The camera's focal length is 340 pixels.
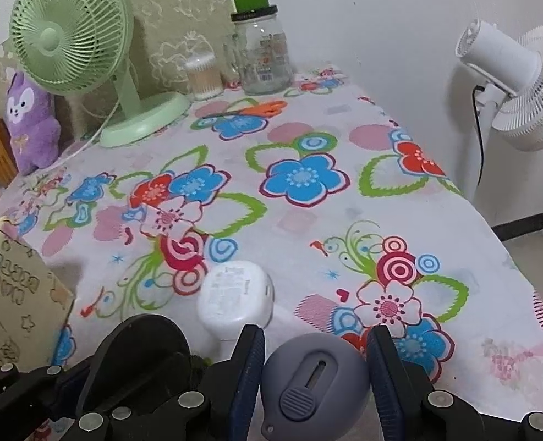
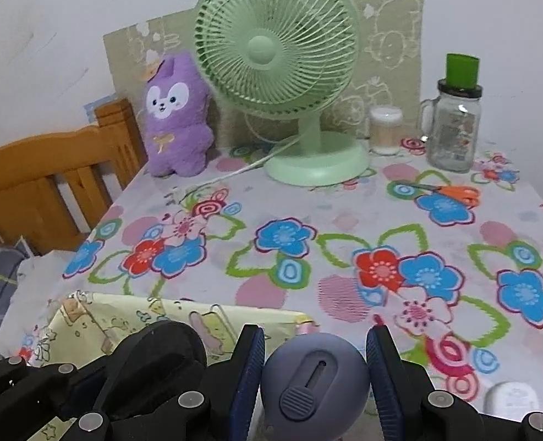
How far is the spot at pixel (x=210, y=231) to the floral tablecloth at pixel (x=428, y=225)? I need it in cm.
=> ~27.9cm
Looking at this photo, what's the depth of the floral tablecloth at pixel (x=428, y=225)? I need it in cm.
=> ~38.7cm
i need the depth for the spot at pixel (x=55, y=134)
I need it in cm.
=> ~65.4cm
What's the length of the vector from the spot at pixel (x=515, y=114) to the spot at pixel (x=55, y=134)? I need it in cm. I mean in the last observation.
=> ~99.3cm
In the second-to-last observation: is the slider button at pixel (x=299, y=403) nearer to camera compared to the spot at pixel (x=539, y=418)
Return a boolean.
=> false
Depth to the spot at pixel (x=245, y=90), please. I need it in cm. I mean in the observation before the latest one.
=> ~52.7cm
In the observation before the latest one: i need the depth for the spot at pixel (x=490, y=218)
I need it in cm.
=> ~97.4cm
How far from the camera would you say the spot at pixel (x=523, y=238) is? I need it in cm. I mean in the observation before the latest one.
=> ~103.3cm
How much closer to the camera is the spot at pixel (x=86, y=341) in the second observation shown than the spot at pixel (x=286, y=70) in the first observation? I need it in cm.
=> 26.4cm
